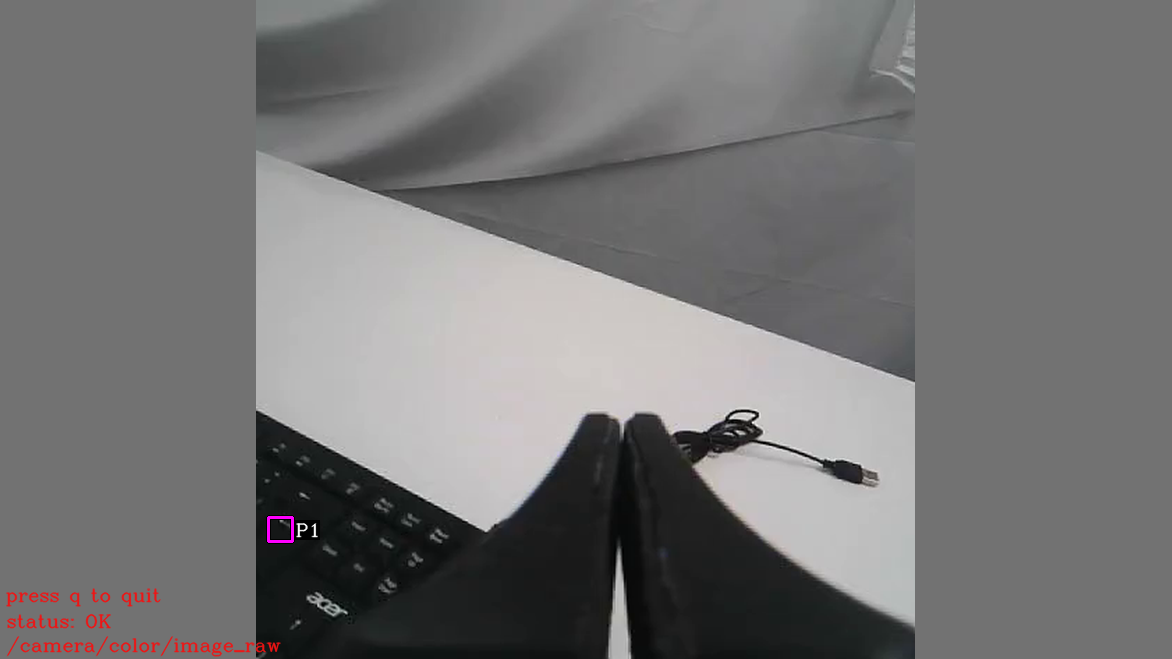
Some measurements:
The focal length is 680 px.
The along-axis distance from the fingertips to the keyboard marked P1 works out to 19.9 centimeters.
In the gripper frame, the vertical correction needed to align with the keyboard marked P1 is 16.2 centimeters down.
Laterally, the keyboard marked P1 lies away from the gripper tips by 17.2 centimeters left.
